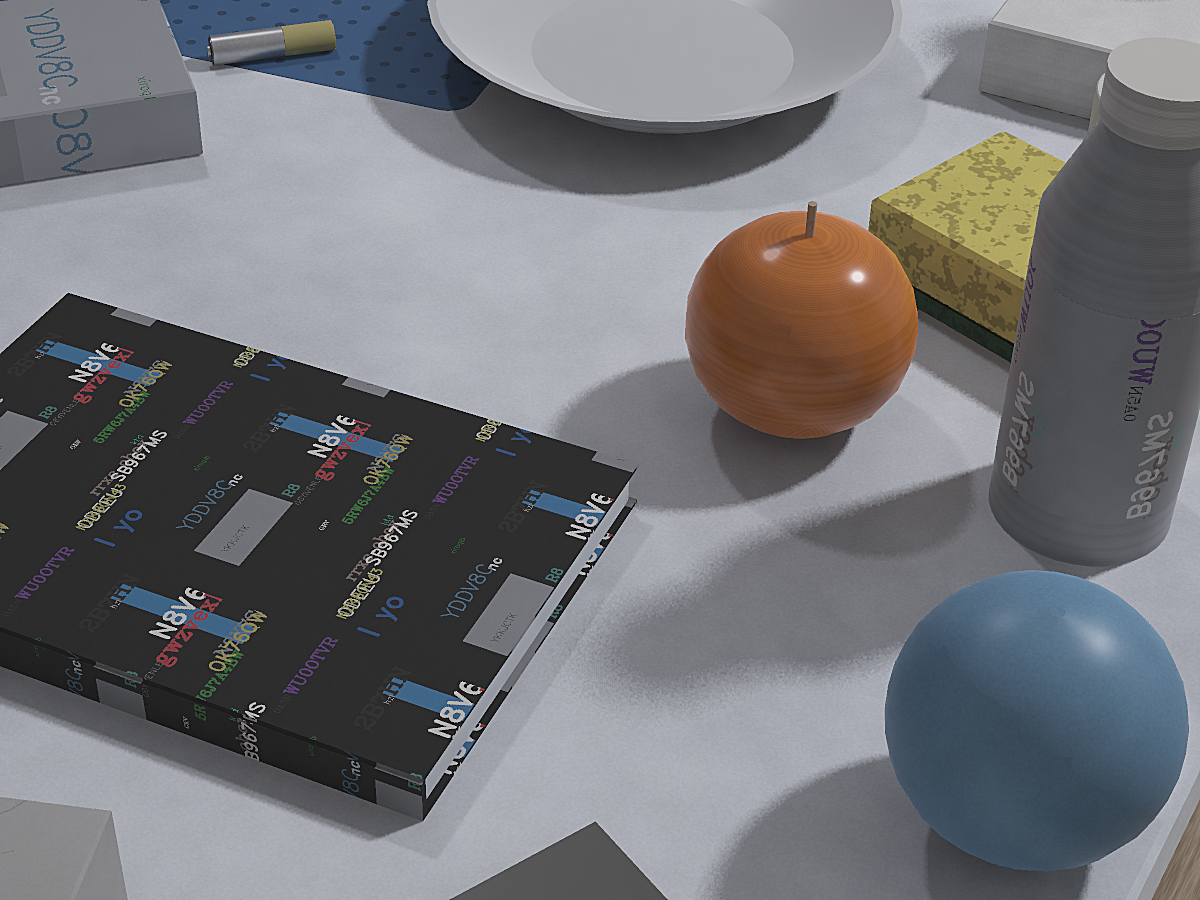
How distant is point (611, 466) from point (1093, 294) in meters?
0.136

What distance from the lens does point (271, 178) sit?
2.345 feet

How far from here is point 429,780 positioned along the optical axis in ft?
1.661

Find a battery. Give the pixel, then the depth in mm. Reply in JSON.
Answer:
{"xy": [271, 42], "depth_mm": 768}

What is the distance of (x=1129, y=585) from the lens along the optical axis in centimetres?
57.1

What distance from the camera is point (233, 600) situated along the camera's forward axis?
540 mm

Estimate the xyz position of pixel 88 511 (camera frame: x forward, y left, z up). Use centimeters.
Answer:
(56.5, 13.3, -1.6)

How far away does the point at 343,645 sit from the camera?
529 millimetres

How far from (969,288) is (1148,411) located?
110 mm

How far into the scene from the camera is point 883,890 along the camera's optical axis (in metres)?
0.491

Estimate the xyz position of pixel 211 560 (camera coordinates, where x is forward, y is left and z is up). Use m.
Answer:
(0.551, 0.099, -0.028)

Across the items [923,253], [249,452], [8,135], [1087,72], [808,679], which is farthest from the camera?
[1087,72]

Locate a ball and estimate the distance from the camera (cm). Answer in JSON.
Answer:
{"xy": [1036, 720], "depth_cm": 45.5}

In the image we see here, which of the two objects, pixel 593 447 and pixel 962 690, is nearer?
pixel 962 690

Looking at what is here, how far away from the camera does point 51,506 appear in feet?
1.858

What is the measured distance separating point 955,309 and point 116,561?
0.260m

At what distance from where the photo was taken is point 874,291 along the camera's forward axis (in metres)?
0.582

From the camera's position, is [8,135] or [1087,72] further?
[1087,72]

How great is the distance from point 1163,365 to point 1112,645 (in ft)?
0.329
